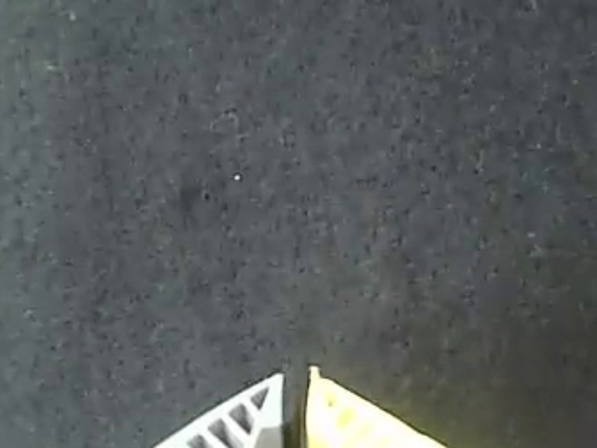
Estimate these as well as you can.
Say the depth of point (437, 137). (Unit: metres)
0.146
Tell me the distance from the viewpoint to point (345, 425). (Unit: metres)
0.111
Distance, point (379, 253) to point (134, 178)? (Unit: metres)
0.050
